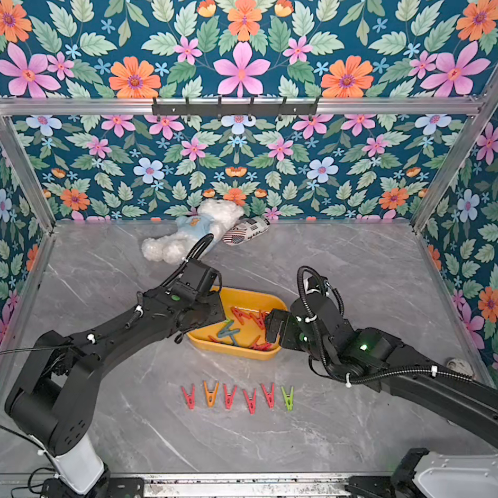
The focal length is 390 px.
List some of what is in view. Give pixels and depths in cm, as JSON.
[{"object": "orange clothespin", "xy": [210, 396], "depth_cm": 87.2}, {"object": "small printed pouch", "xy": [248, 227], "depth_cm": 116.4}, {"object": "black hook rail", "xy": [188, 110], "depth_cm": 95.0}]
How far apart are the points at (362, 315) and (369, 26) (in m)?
0.675
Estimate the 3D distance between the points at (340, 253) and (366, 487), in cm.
61.6
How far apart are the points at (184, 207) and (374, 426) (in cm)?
78.6
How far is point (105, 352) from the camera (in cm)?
50.6
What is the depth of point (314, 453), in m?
0.810
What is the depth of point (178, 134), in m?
1.029
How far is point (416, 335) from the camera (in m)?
0.977
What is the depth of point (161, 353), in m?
0.954
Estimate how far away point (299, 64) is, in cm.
88.5
